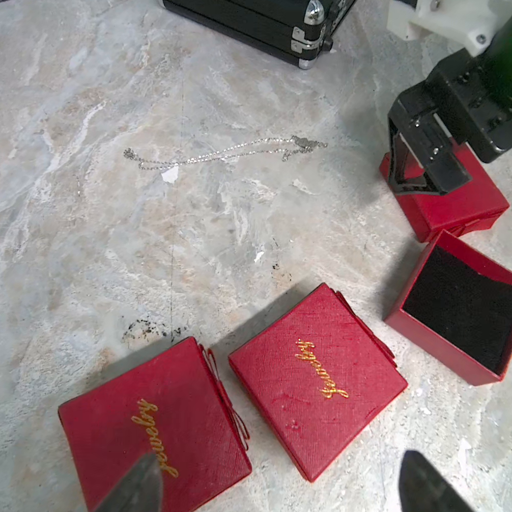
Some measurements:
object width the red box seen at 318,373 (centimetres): 8.8
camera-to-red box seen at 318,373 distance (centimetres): 22.0
